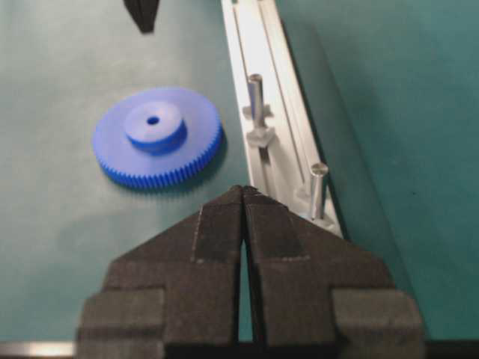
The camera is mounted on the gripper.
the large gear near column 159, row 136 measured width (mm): 121
